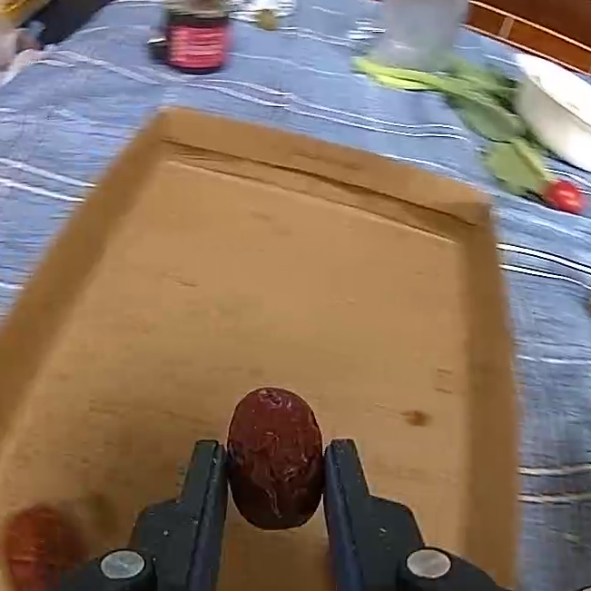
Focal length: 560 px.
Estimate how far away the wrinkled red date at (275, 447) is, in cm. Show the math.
True span ≈ 3.2 cm
Endpoints: (273, 531), (277, 388)
Span in the image = √((277 − 273)² + (531 − 388)²) = 143 px
Distance = focal length × true span ÷ span in the image = 560 × 3.2 ÷ 143 = 12.5 cm
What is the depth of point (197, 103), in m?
0.382
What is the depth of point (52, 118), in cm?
33.6
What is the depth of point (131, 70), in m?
0.395
